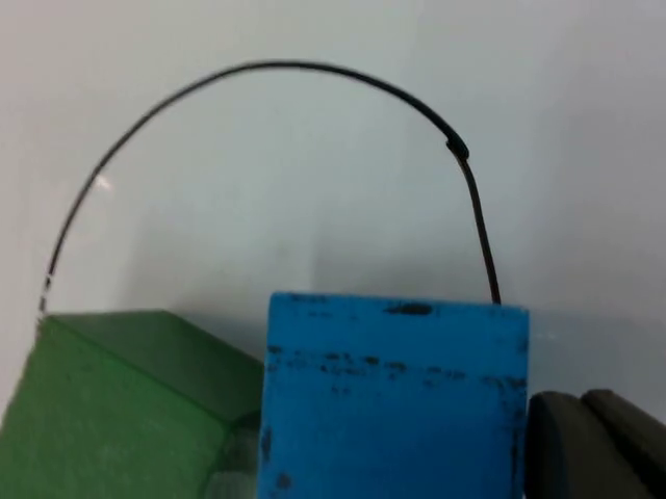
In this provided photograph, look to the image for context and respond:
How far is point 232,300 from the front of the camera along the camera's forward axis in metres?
0.183

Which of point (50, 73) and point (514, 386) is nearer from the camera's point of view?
point (514, 386)

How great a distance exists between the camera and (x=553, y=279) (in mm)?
159

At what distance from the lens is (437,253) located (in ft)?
0.551

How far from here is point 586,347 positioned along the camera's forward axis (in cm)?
15.6

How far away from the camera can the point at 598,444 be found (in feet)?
0.317

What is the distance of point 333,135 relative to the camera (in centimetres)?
17.9

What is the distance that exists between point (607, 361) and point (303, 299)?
8.4cm

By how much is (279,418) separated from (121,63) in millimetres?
139

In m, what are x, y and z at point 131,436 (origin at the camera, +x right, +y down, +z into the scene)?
(-0.042, 0.035, 0.133)

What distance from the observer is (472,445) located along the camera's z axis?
4.15 inches

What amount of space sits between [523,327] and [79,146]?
0.155m

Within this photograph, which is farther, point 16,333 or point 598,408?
point 16,333

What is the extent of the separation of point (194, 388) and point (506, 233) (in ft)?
0.283

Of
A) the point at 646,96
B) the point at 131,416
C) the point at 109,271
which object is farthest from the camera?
the point at 109,271

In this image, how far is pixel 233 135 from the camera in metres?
0.187

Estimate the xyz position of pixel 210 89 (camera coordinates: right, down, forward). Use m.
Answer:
(-0.036, -0.053, 0.191)

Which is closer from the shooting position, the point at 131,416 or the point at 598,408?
the point at 598,408

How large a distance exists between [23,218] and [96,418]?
98mm

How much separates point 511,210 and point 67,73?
146 mm

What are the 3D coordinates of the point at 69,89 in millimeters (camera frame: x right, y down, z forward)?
(-84, -57, 205)

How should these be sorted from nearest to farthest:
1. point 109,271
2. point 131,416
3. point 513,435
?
point 513,435
point 131,416
point 109,271

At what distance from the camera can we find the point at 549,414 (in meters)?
0.108
